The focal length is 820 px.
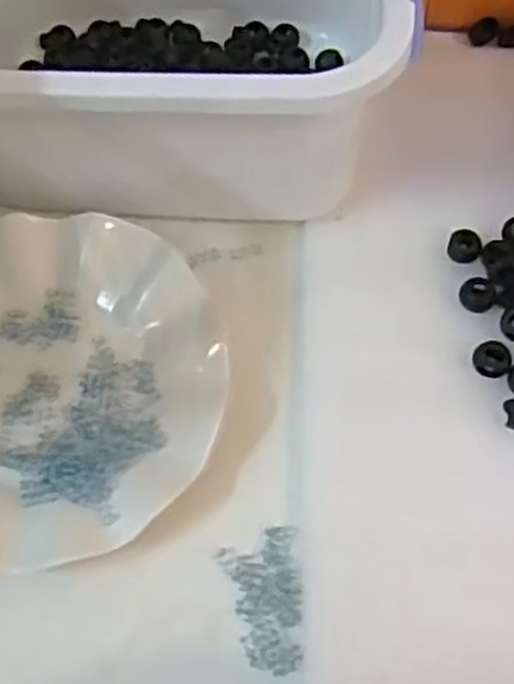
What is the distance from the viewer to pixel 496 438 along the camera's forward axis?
1.280 feet

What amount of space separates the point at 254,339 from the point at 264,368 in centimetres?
1.8

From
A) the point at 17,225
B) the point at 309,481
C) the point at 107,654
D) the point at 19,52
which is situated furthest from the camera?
the point at 19,52

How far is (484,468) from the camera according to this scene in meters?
0.384

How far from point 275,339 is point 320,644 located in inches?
5.87

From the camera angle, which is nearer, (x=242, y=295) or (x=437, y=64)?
(x=242, y=295)

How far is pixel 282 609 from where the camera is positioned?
363 mm

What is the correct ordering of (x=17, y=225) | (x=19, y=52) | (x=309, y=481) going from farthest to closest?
(x=19, y=52)
(x=17, y=225)
(x=309, y=481)

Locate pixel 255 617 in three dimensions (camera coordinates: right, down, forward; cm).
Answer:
(-0.1, 12.0, 36.2)

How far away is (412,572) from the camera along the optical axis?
36.4 centimetres

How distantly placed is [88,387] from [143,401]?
29 millimetres

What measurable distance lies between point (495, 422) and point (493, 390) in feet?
0.054

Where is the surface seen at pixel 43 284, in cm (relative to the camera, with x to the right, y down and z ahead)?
(-11.4, -3.1, 43.6)

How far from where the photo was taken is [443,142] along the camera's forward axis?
486 millimetres

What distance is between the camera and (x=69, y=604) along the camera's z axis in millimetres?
358

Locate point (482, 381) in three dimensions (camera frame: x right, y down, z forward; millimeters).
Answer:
(108, 19, 404)

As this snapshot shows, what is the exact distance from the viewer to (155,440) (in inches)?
15.34

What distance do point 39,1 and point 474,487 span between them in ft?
1.254

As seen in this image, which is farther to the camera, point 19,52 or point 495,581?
point 19,52

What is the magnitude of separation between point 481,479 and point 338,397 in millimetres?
75

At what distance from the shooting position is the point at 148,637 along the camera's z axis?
35.6 centimetres

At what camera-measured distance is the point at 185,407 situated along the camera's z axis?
39.7 cm

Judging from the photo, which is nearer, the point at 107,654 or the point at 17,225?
the point at 107,654
